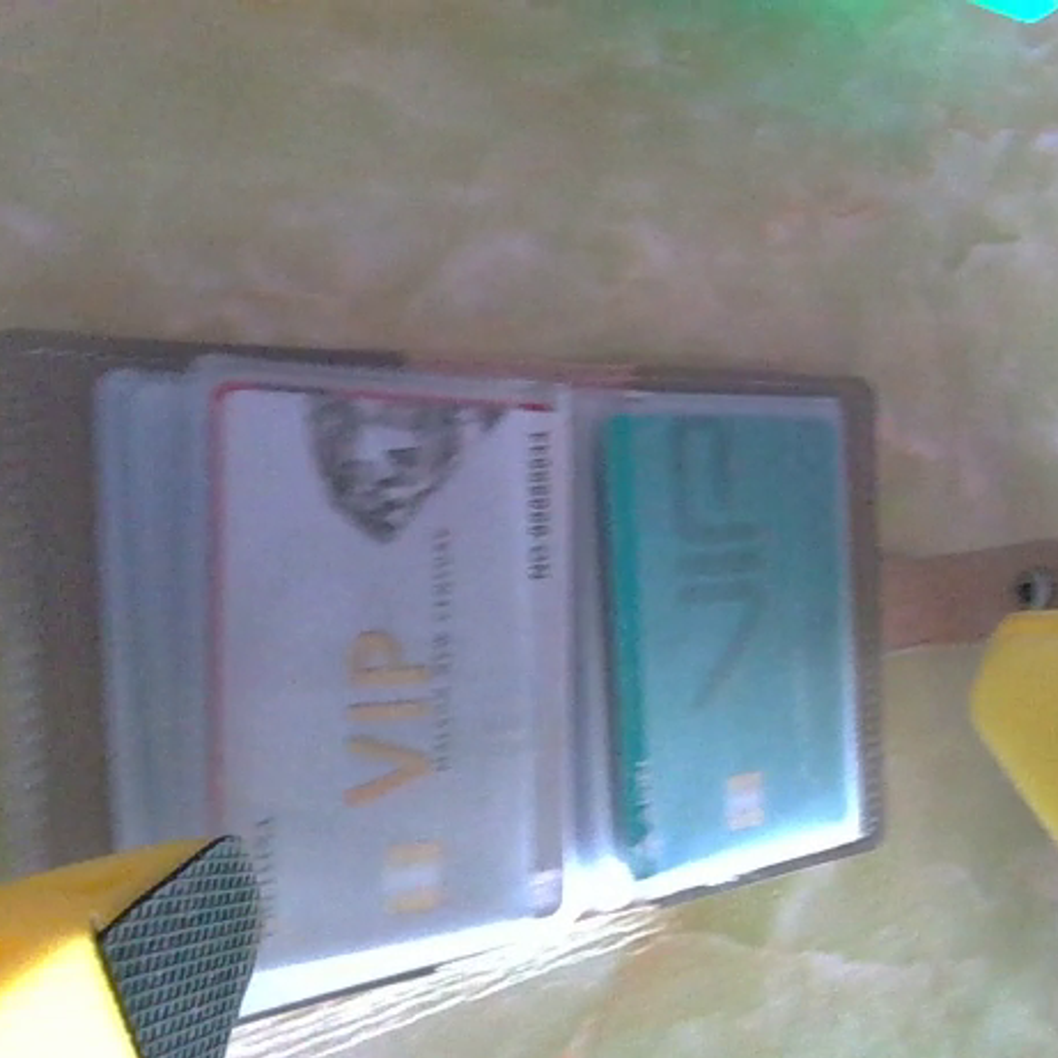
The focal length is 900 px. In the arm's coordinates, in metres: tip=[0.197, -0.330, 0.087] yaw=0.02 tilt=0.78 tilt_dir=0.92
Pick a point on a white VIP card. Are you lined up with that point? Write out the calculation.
White VIP card: pixel (382, 666)
Where the gripper would land if it went straight down: (473, 754)
Gap right in the image ≈ -0.015 m
Gap up in the image ≈ 0.014 m
Image right, in the arm's axes = (cos(yaw), sin(yaw)) = (cos(0.02), sin(0.02)) = (1.000, 0.020)
Image up, in the arm's axes = (-sin(yaw), cos(yaw)) = (-0.020, 1.000)
Move = gap right × image right + gap up × image up = -0.015 × (1.000, 0.020) + 0.014 × (-0.020, 1.000) = (-0.015, 0.014) m
New position = tip + move = (0.197, -0.330) + (-0.015, 0.014) = (0.182, -0.316) m
Distance to move = √((-0.015)² + 0.014²) = 0.021 m
Lined up (within 0.02 m)? 0.021 ≥ 0.02, so no
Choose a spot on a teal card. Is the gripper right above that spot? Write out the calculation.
Teal card: pixel (724, 632)
Where the gripper would land if it went straight down: (473, 754)
Gap right in the image ≈ 0.050 m
Gap up in the image ≈ 0.020 m
Image right, in the arm's axes = (cos(yaw), sin(yaw)) = (cos(0.02), sin(0.02)) = (1.000, 0.020)
Image up, in the arm's axes = (-sin(yaw), cos(yaw)) = (-0.020, 1.000)
Move = gap right × image right + gap up × image up = 0.050 × (1.000, 0.020) + 0.020 × (-0.020, 1.000) = (0.050, 0.021) m
New position = tip + move = (0.197, -0.330) + (0.050, 0.021) = (0.247, -0.309) m
Distance to move = √(0.050² + 0.021²) = 0.054 m
Lined up (within 0.02 m)? 0.054 ≥ 0.02, so no
